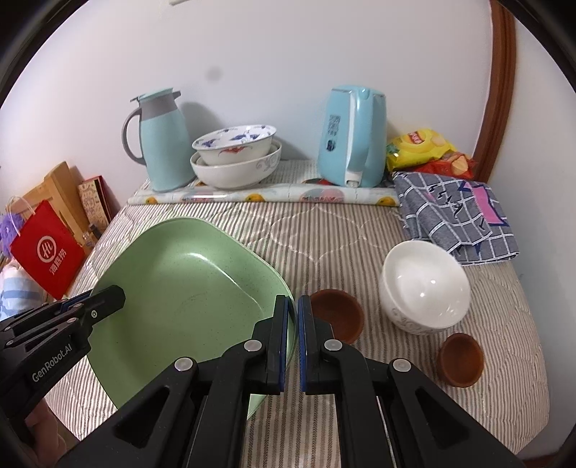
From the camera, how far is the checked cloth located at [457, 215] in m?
0.325m.

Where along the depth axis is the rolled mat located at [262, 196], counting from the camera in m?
0.400m.

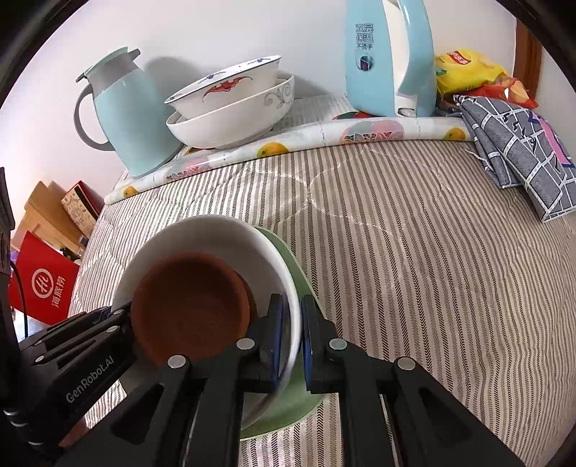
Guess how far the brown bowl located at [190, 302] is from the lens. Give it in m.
0.117m.

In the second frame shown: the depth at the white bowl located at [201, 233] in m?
0.132m.

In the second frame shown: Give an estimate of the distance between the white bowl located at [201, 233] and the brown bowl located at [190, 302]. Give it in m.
0.043m.

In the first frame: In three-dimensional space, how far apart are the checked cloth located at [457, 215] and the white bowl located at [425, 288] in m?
0.184m.

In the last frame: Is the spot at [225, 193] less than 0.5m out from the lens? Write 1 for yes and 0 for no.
1

